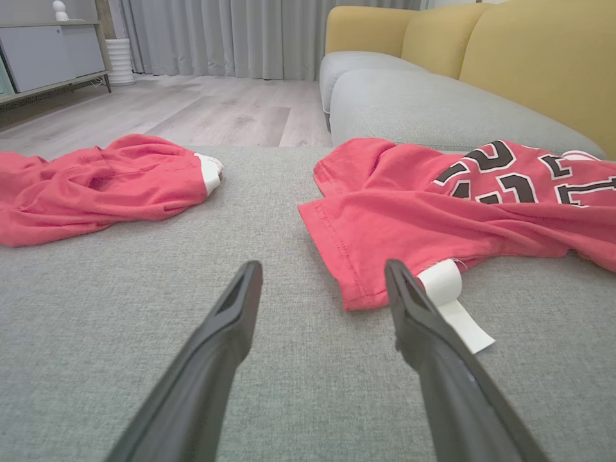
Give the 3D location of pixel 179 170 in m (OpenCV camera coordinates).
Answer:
(-0.121, -0.057, 0.303)

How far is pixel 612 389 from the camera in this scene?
148 millimetres

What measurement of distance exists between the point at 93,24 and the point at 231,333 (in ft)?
10.455

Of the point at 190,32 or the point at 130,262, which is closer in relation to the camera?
the point at 130,262

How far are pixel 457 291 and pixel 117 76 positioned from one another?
3.495 metres

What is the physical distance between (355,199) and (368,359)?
4.48 inches

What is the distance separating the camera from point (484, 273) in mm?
212

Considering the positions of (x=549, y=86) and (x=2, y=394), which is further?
(x=549, y=86)

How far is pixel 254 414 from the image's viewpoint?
0.143m

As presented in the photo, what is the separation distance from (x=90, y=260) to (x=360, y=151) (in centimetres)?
24.4

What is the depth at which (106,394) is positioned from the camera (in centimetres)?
14.9

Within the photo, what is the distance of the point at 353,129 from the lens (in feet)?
2.646

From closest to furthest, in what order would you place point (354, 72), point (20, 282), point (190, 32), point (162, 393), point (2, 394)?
point (162, 393) < point (2, 394) < point (20, 282) < point (354, 72) < point (190, 32)

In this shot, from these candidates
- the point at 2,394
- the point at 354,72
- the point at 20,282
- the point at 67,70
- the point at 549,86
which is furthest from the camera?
the point at 67,70

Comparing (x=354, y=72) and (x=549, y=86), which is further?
(x=354, y=72)

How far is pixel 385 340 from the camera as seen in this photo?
0.172m

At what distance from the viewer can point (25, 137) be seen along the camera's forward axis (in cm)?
163.2

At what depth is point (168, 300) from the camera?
0.638ft

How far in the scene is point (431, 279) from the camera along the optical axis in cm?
18.5

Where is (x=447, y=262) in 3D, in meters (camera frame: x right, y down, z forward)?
(0.087, 0.019, 0.190)

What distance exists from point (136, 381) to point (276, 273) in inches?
3.86

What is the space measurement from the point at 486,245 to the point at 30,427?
27.1 cm

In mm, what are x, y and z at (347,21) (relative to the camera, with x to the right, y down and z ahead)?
(321, -1692, 2553)
